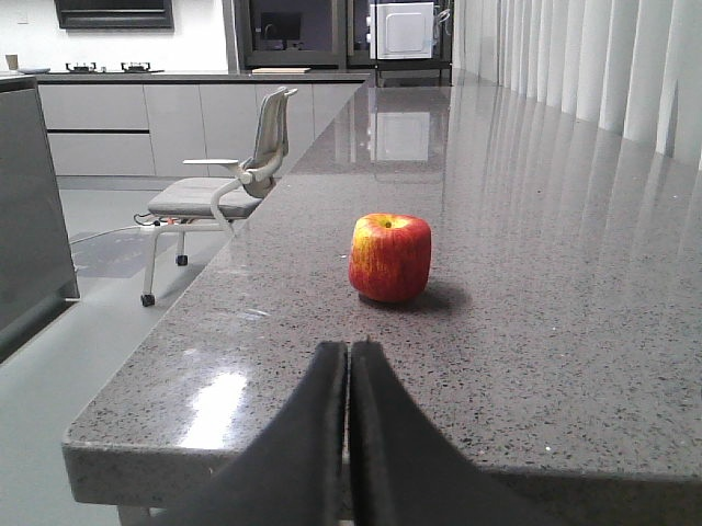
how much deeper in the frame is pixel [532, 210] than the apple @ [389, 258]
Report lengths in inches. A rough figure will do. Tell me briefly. About 11 inches further away.
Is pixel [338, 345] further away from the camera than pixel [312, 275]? No
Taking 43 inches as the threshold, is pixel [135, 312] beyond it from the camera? Yes
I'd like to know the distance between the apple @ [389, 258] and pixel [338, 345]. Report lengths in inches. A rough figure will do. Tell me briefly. That's roughly 12 inches.
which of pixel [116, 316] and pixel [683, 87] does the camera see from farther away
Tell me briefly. Pixel [116, 316], it's more distant.
